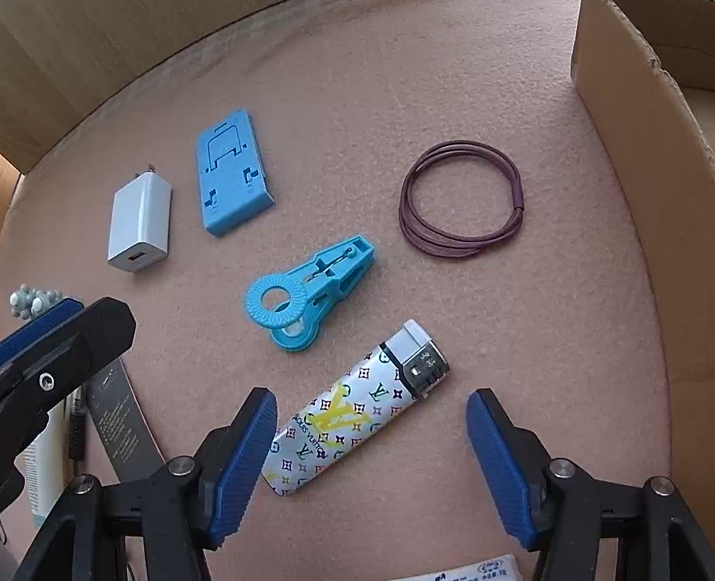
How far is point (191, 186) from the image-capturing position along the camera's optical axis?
188 millimetres

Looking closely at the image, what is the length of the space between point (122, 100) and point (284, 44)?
0.191 meters

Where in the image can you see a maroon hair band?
[460, 199]

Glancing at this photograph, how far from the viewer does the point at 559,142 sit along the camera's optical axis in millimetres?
133

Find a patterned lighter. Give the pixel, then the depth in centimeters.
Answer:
(356, 407), 11.9 centimeters

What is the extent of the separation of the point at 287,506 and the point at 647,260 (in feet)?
0.562

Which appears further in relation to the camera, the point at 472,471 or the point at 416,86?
the point at 416,86

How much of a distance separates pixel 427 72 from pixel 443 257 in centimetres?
10.5

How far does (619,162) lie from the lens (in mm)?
114

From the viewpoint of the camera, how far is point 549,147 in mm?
134

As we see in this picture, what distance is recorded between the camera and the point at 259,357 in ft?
0.481

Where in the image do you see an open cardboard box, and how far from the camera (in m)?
(663, 173), 0.081 m

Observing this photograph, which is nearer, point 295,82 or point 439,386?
point 439,386

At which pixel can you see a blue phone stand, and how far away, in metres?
[233, 173], 0.170 metres

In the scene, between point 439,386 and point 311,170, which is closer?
point 439,386

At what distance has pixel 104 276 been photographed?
196 mm

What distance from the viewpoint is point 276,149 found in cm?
17.5

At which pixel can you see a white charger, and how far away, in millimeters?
(140, 222), 164 millimeters

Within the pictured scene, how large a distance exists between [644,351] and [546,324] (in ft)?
0.138

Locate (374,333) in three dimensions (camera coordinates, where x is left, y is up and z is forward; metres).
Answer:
(-0.006, -0.016, 0.135)

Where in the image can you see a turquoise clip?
(311, 291)

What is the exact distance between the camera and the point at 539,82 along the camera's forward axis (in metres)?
0.143

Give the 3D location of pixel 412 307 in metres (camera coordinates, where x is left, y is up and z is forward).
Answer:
(-0.020, -0.006, 0.134)
